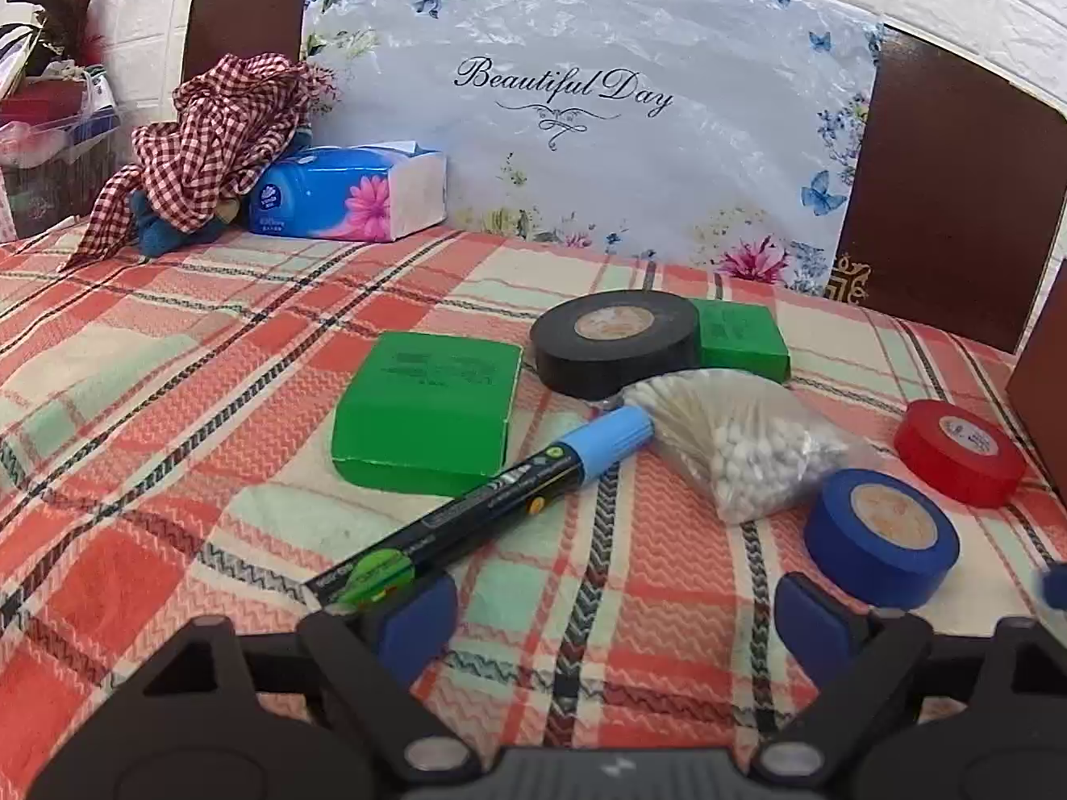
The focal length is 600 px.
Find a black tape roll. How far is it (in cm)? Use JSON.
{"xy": [595, 343], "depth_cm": 25.0}
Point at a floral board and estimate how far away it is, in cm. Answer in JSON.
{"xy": [622, 102], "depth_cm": 40.5}
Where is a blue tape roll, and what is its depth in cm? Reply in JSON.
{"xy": [873, 532], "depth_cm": 18.2}
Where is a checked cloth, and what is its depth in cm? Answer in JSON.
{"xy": [160, 481], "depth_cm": 15.9}
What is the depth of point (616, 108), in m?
0.407
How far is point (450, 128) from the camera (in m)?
0.422
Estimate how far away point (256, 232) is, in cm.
38.4
